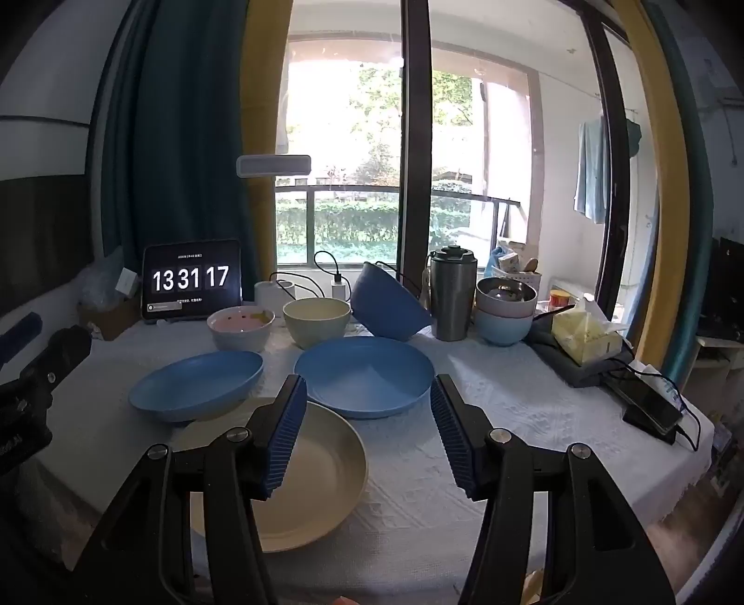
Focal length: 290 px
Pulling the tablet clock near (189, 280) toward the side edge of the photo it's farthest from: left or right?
right

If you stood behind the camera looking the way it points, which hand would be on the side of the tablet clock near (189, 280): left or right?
left

